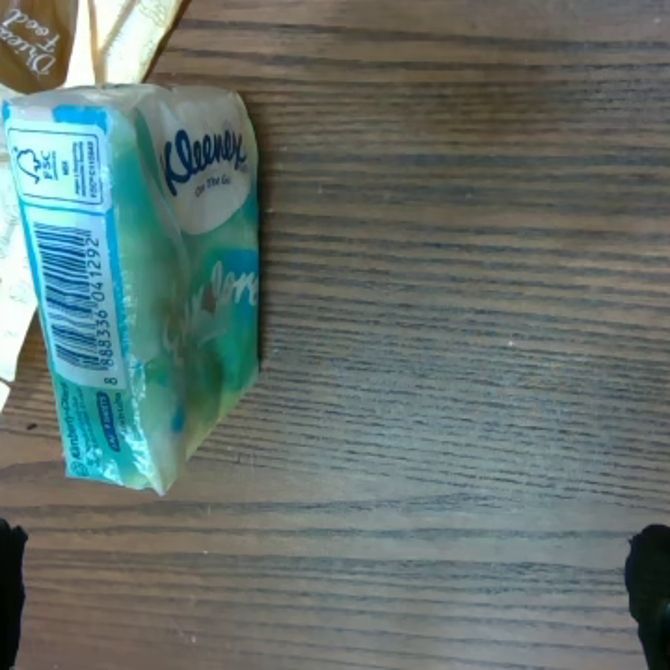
<question>In the frame, is the barcode label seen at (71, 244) right or left of the jaws? Answer in JSON.</question>
<answer>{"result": "left"}</answer>
<question>is the robot hand on the right or left of the teal packet in this shot? Answer in JSON.</question>
<answer>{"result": "right"}</answer>
<question>Which vertical direction in the image leads the gripper toward the teal packet? Answer in JSON.</question>
<answer>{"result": "up"}</answer>
